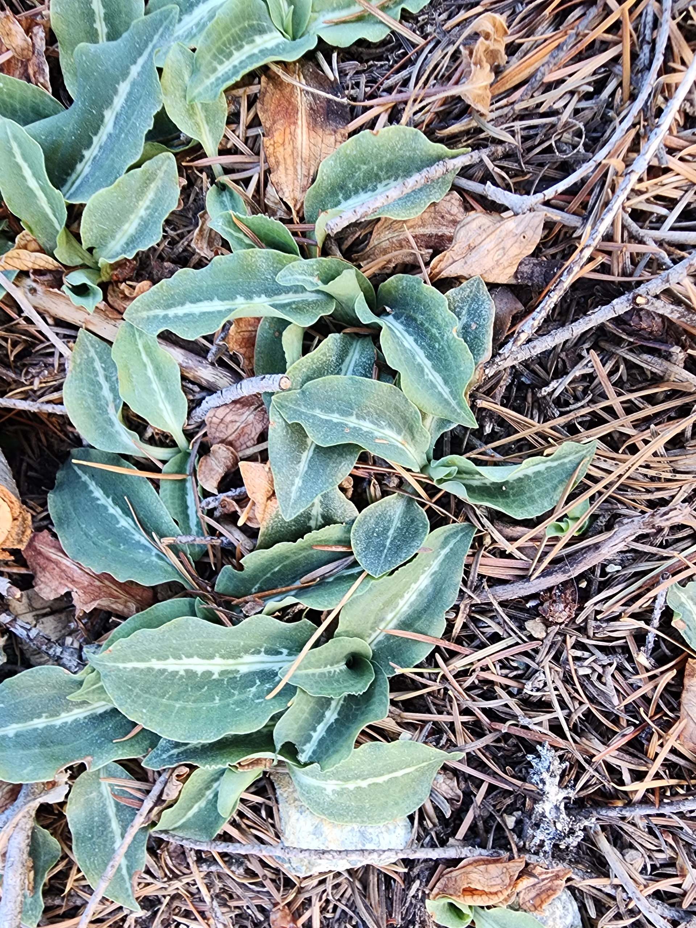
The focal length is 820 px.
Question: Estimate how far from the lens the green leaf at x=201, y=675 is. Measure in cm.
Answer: About 19.8 cm.

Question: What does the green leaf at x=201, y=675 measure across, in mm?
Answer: About 29 mm.

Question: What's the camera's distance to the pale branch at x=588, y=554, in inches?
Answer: About 7.9 in.

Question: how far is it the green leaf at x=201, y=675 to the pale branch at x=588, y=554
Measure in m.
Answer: About 0.098 m.

